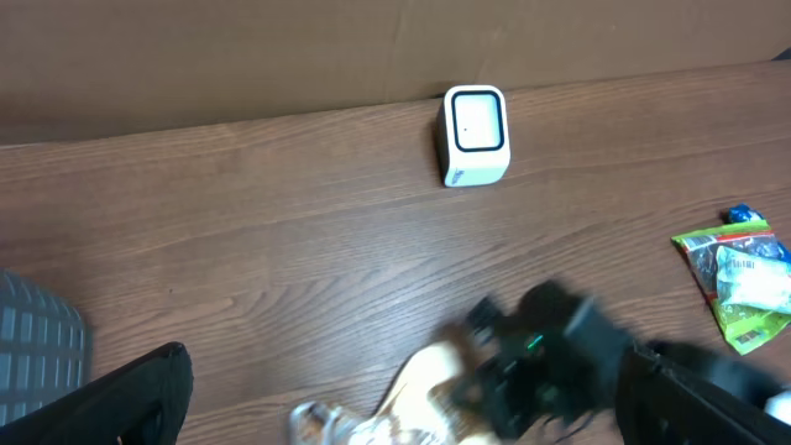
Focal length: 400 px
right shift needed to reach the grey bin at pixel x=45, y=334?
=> No.
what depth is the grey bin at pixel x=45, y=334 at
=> The distance from the camera to the grey bin at pixel x=45, y=334 is 35.9 centimetres.
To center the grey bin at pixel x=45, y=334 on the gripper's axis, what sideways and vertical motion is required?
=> To line the gripper up with the grey bin at pixel x=45, y=334 in its own frame, it should move 32.0 centimetres to the left and 17.6 centimetres down.
